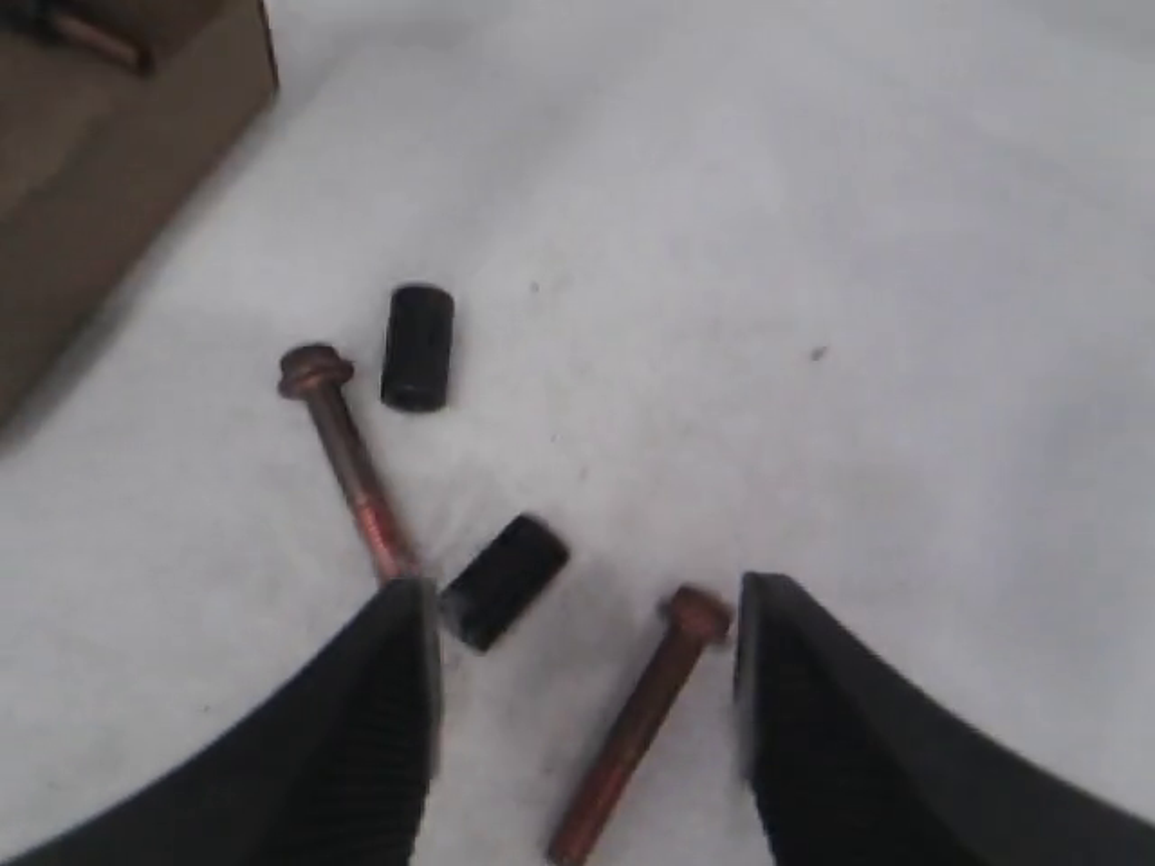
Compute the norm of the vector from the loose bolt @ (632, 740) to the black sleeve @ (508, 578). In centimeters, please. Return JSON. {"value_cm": 4}
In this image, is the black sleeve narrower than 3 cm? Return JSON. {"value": true}
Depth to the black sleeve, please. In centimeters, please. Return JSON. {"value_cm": 20}
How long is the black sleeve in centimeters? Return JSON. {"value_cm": 3}
